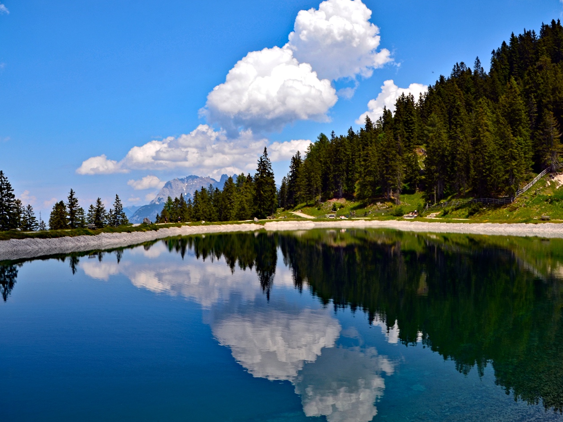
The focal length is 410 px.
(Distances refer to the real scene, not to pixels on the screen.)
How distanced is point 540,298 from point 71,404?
28.3 metres

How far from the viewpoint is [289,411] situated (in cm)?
1327

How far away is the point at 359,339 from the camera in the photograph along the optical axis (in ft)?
67.0

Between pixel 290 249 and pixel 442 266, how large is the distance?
26451mm

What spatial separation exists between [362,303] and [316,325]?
6.07 metres

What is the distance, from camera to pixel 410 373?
16136mm

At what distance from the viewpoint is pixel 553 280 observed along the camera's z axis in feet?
109

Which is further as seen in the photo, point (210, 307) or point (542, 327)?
point (210, 307)

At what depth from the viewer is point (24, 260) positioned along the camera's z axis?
187 feet

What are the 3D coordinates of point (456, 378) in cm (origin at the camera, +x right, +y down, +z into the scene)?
(663, 638, 1561)

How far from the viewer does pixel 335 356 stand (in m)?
18.1

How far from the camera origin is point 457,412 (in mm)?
12912

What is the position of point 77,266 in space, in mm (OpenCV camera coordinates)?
(-25296, 6957, 50440)

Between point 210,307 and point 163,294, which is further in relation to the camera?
point 163,294

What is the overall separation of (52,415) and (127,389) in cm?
258

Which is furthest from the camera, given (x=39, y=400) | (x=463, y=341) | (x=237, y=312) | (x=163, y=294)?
(x=163, y=294)

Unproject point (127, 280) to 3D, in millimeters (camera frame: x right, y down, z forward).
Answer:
(-15024, 6825, 39700)

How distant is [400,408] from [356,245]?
52.3 m

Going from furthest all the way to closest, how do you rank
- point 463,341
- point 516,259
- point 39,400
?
point 516,259 → point 463,341 → point 39,400

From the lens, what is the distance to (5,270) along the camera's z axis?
155ft

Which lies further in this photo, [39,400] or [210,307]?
[210,307]

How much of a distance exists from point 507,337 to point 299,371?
433 inches

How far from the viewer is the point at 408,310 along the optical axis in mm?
25531
